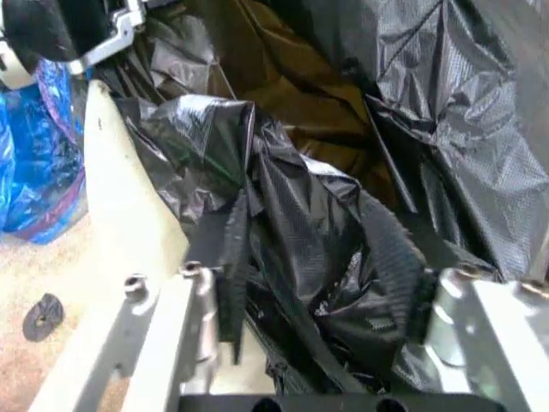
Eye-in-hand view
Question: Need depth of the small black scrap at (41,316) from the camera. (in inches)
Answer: Approx. 20 inches.

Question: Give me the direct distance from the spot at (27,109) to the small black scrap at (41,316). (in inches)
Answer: Approx. 12 inches.

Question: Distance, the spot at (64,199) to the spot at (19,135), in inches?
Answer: Approx. 5 inches.

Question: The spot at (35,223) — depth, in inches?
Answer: Approx. 22 inches.

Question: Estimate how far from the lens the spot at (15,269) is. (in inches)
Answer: Approx. 22 inches.

